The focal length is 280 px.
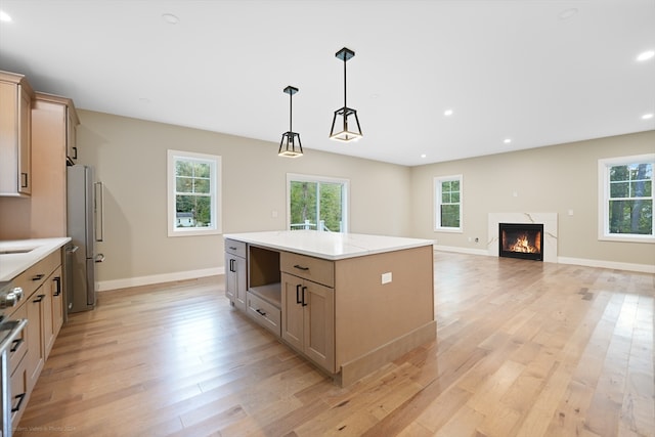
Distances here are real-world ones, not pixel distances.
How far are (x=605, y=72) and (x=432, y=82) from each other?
178 cm

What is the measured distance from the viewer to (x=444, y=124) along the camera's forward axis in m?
4.89

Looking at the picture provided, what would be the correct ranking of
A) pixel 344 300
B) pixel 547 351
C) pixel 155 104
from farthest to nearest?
pixel 155 104
pixel 547 351
pixel 344 300

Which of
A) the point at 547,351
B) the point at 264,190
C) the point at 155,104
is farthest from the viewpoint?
the point at 264,190

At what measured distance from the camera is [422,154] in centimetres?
729

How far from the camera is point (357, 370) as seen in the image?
196 cm

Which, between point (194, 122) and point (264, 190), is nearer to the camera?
point (194, 122)

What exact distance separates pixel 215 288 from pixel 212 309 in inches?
39.5

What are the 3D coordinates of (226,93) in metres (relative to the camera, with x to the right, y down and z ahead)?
(-1.28, -1.59, 3.59)

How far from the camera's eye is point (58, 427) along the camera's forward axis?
152 centimetres

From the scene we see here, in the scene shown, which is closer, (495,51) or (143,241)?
(495,51)

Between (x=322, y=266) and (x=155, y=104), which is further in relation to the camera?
(x=155, y=104)

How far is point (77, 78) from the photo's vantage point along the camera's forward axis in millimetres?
3158

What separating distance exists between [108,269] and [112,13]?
3.52m

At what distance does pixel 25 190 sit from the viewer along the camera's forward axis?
2.77 meters

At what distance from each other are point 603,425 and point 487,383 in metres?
0.56

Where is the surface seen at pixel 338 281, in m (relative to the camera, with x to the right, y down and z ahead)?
(0.07, 0.42, 1.86)

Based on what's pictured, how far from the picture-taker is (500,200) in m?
7.18

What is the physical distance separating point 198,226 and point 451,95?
180 inches

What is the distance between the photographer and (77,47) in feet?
8.50

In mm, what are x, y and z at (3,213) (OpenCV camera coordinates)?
(-3260, -51, 2846)

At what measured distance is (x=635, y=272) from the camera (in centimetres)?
525

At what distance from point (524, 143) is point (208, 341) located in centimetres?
707
